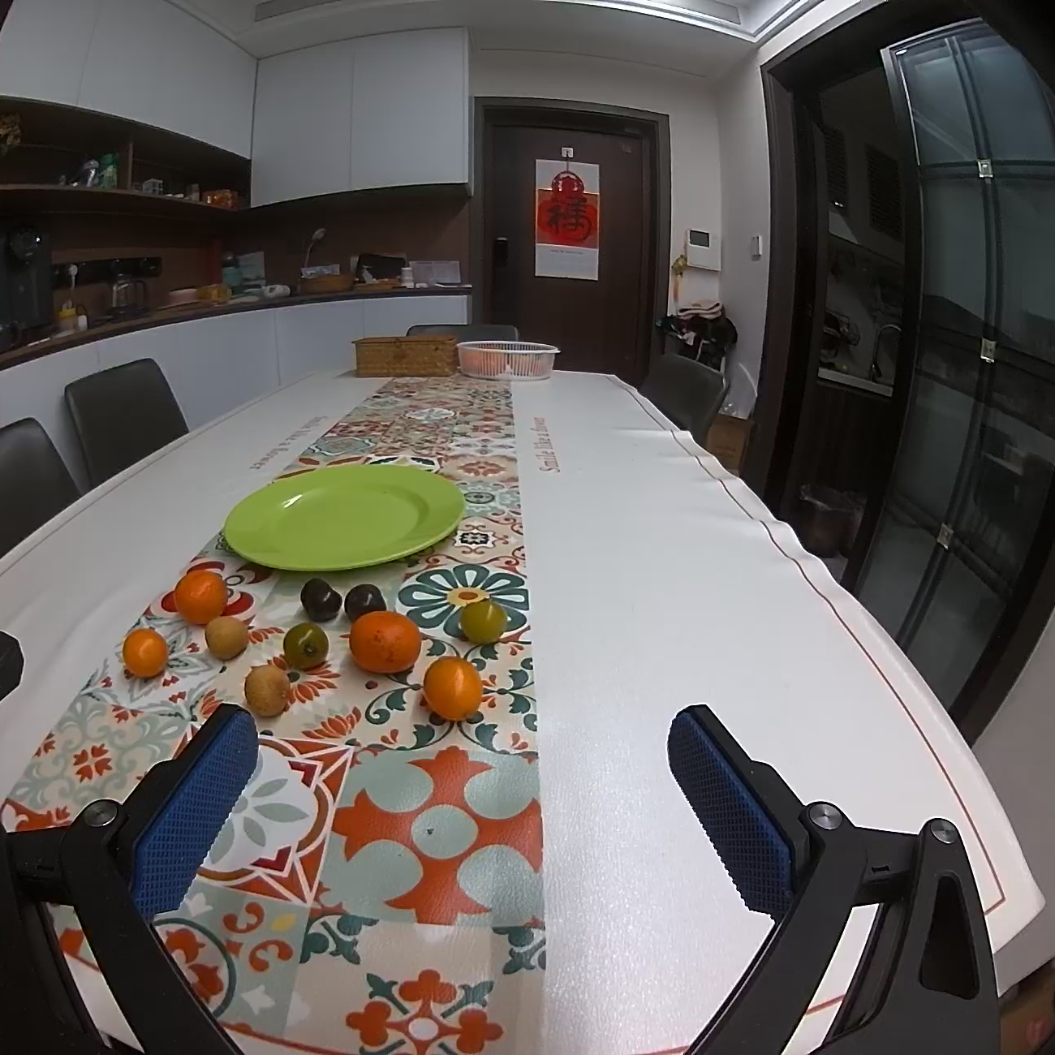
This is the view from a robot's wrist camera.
### Where along the depth axis is the orange @ [385, 639], counting from the camera? Tell me briefly.
The z-distance from the camera to the orange @ [385, 639] is 26.8 cm.

### To pick up the orange @ [385, 639], how wide is it across? Tell me briefly.
A gripper closing on the orange @ [385, 639] needs an opening of about 4.0 cm.

### Give me the depth of the green plate. Tell me briefly.
The camera is separated from the green plate by 45.8 cm.

### I want to know how far the woven box is from the camera. Tell me briefly.
The woven box lies at roughly 120.3 cm from the camera.

